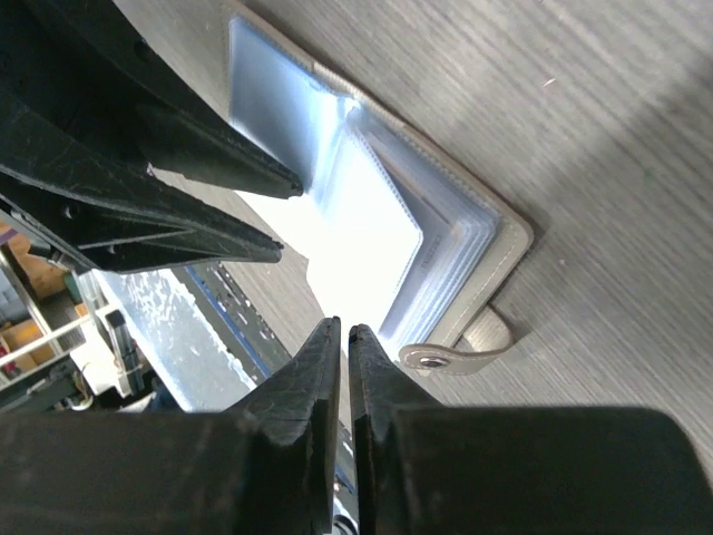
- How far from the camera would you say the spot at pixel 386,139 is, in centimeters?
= 16.8
